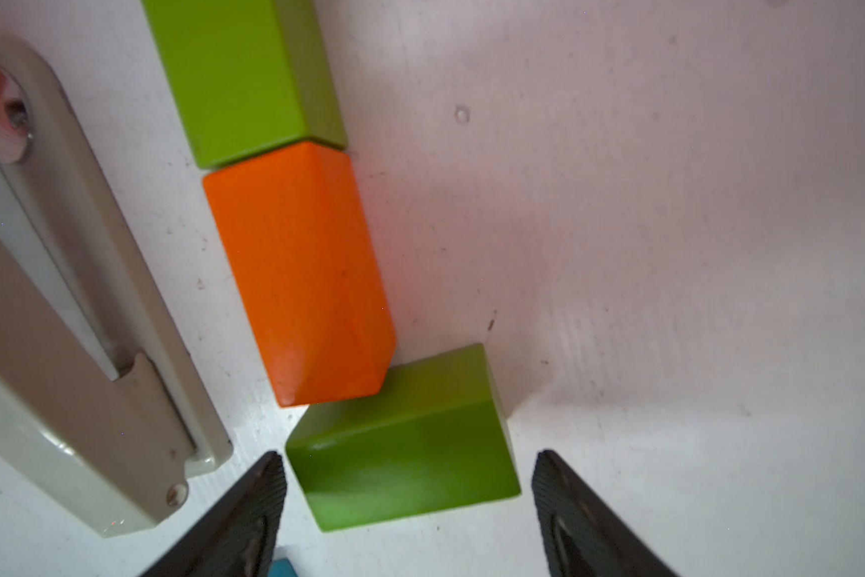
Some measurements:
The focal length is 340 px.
Question: Estimate the straight-line distance from the gripper tips to the stapler located at (54,316).
Answer: 11.0 centimetres

